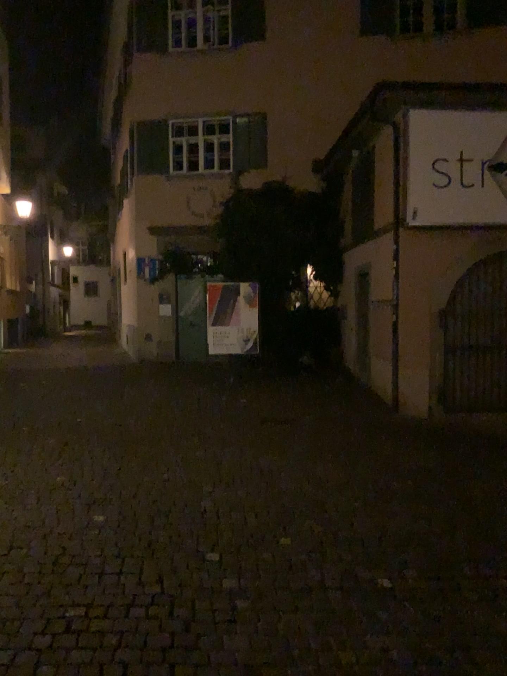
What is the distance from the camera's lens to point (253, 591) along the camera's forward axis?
122 inches

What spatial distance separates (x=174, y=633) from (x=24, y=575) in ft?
3.27

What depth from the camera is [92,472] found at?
15.9 feet

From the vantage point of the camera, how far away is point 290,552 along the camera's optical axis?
361cm

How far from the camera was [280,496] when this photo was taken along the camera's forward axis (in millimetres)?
4582

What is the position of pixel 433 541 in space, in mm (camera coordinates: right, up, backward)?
(1253, -1461, -3893)

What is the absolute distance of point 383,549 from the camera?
147 inches

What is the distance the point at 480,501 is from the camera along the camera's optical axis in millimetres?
4625

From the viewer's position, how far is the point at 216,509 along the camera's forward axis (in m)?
4.24

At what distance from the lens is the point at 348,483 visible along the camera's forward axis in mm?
4961

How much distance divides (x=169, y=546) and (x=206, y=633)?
945 millimetres

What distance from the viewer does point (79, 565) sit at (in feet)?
10.6

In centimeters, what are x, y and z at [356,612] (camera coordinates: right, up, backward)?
(55, -148, -295)

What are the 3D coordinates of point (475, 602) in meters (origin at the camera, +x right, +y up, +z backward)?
(1.25, -1.52, -3.15)
